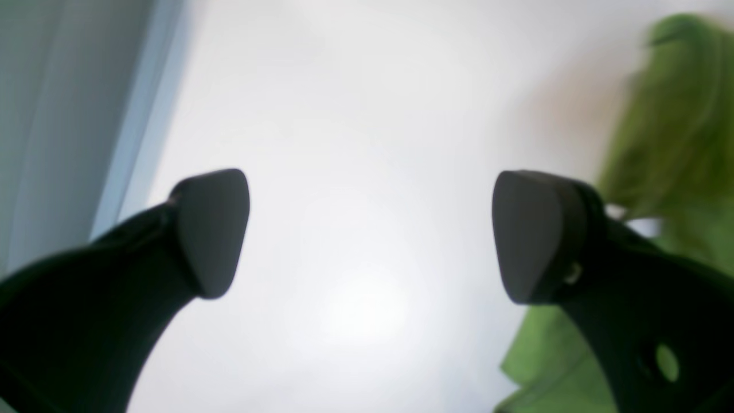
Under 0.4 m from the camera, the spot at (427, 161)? Yes.
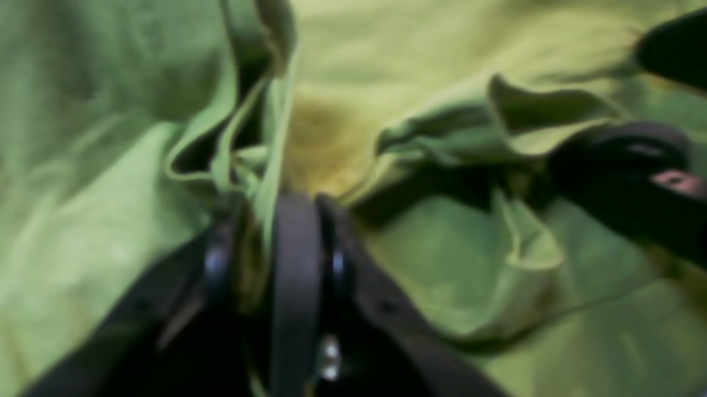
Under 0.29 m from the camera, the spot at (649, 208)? Yes.
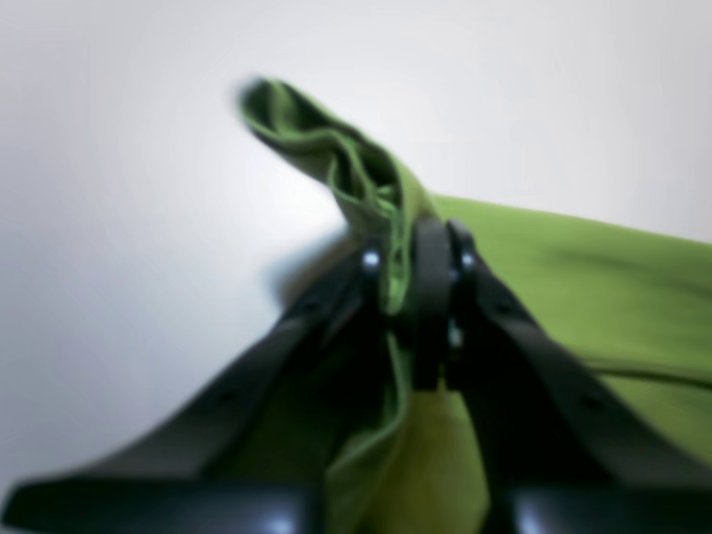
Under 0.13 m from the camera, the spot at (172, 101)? No.
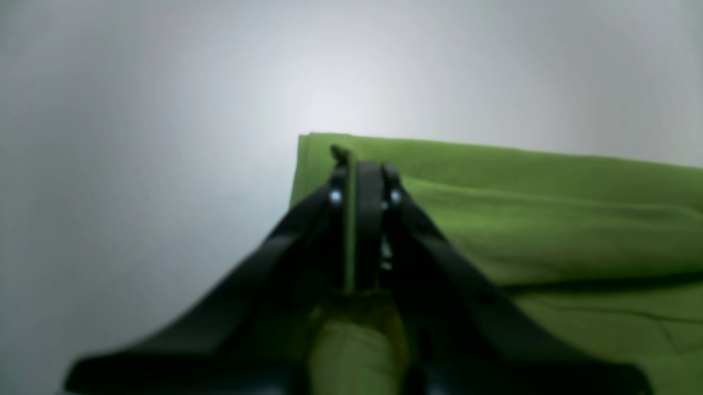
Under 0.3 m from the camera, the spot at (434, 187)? Yes.
